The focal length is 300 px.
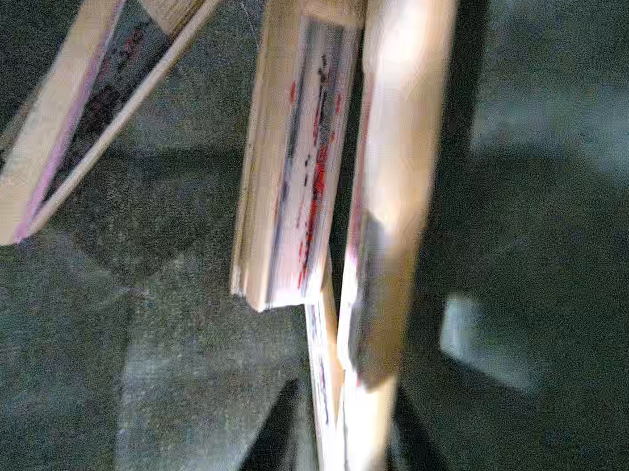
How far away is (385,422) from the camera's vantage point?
3.10 inches

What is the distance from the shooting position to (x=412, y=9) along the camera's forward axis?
0.181 ft

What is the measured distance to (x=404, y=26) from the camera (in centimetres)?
5.7

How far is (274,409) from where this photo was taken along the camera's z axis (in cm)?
8.3

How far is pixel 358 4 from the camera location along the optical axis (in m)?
0.075

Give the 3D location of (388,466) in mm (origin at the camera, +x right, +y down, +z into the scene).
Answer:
(21, 58, 82)

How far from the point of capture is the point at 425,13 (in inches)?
2.14

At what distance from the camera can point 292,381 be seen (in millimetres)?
93

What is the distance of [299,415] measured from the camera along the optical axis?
90 mm

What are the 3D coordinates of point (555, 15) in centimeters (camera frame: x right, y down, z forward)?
(3.8, -3.3, 4.3)
